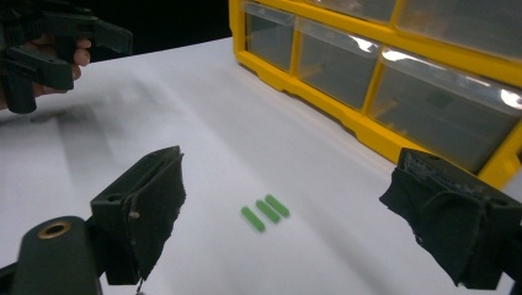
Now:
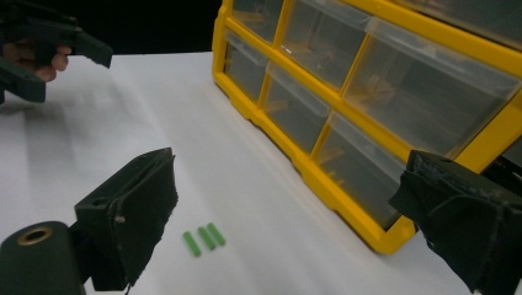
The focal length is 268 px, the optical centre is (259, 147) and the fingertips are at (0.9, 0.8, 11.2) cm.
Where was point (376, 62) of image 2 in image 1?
out of view
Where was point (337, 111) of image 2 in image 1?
[390, 45]
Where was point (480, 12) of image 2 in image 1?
out of view
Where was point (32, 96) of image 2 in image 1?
[60, 83]
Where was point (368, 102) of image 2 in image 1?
[430, 24]
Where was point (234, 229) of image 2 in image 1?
[294, 198]
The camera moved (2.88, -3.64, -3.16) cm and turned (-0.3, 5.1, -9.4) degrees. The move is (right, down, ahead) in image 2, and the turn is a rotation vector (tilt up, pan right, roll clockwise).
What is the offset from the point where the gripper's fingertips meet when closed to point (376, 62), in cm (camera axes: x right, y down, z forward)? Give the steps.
Same point in image 1: out of view, so can't triangulate
Depth by eye ≈ 24.1 cm
Right of the camera ≈ 10.5 cm
Down from the camera ≈ -7.8 cm
Offset = (right, down, depth) - fingertips = (10.5, -7.8, 24.1) - (0.9, 0.8, 11.2) = (9.6, -8.6, 12.9) cm
Between the fingers? no
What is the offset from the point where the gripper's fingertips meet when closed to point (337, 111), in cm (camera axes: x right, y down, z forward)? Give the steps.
Same point in image 1: (390, 45)
Lens distortion: small
Without the rotation = (390, 45) rotated by (0.3, -5.1, 9.4) degrees = (376, 68)
Parallax in y = 68 - 111 = -43 px
Pixels from centre = 68 - 147 = -79 px
Depth = (focal length × move down - pixels from centre × move ahead) / parallax = (268 × (-3.64) - (-79) × (-3.16)) / (-43) = (-975.52 - 249.64) / (-43) = -1225.16 / (-43) = 28.5 cm
Right of the camera = (x - centre x) × depth / focal length = (337 - 259) × 28.5 / 268 = 8.3 cm
Down from the camera = (y - centre y) × depth / focal length = (111 - 147) × 28.5 / 268 = -3.8 cm
Offset = (right, down, depth) - fingertips = (8.3, -3.8, 28.5) - (0.9, 0.8, 11.2) = (7.4, -4.6, 17.3) cm
Between the fingers? no
